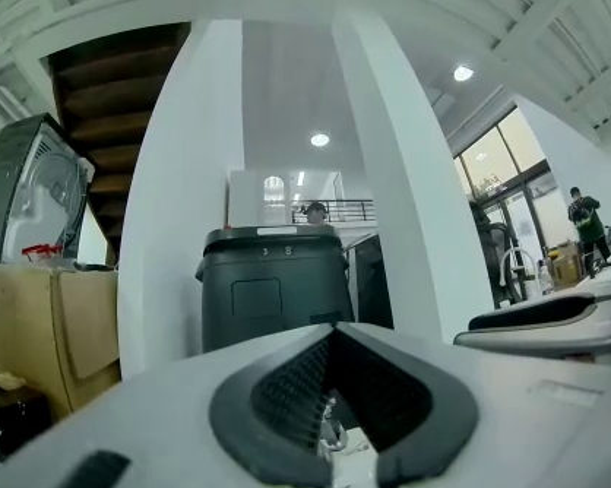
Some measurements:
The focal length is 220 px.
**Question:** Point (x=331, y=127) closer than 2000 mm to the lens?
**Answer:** nope

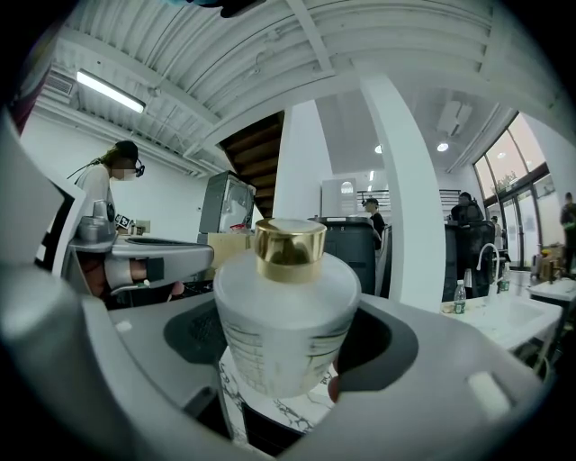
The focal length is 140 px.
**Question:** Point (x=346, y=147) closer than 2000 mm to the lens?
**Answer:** nope

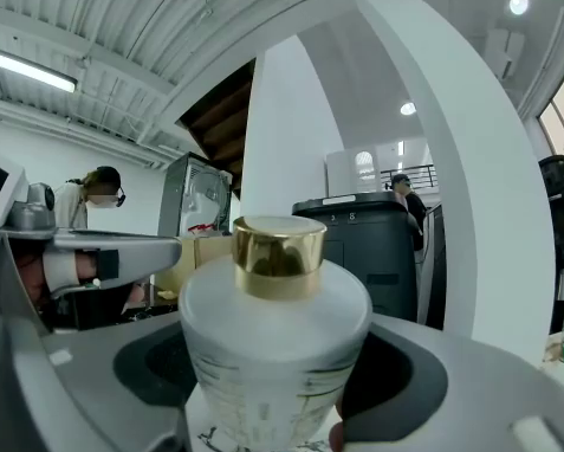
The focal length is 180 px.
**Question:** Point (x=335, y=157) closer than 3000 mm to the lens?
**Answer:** yep

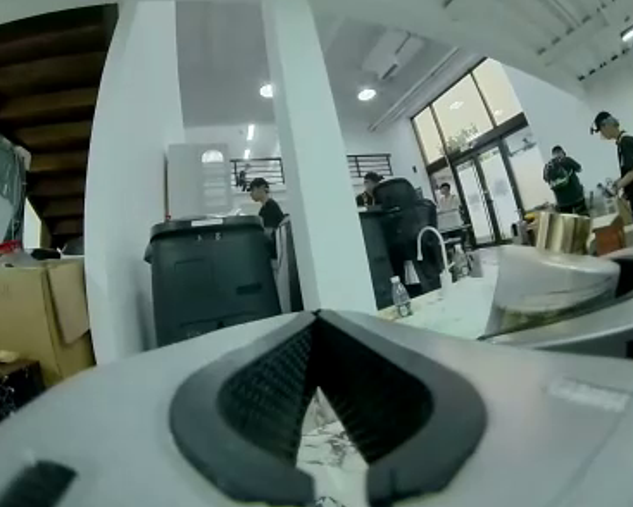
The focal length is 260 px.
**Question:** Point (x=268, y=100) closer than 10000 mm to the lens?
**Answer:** yep

